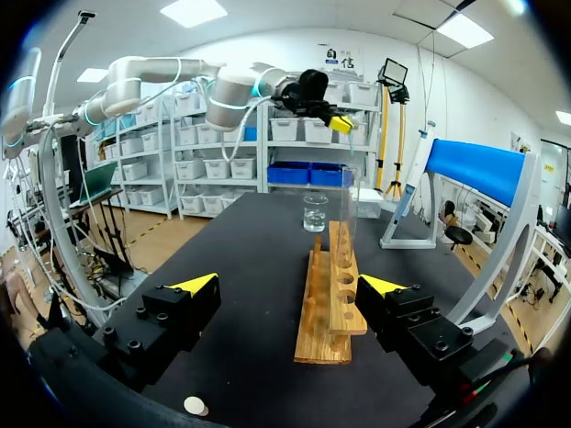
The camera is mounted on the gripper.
Operator: How much depth separates the point at (347, 50) from the point at (159, 219)? I need it in m.
Robot: The range offset of the point at (159, 219) beyond the point at (347, 50) is 0.64 metres.
Operator: The point at (347, 50) from the point at (168, 112), distance? I need it in m.
Robot: Between the point at (347, 50) and the point at (168, 112), the distance is 2.48 metres.
Operator: What's the camera depth reading for the point at (168, 112)? I need it in m.
Robot: The point at (168, 112) sits 2.00 metres from the camera.
Operator: What depth does the camera see the point at (373, 156) at? I need it in m.
Robot: The camera sees the point at (373, 156) at a depth of 2.10 metres.
Operator: For the log: distance between the point at (159, 219) and the point at (237, 306)? I need it in m.
Robot: The straight-line distance between the point at (159, 219) and the point at (237, 306) is 2.70 metres.
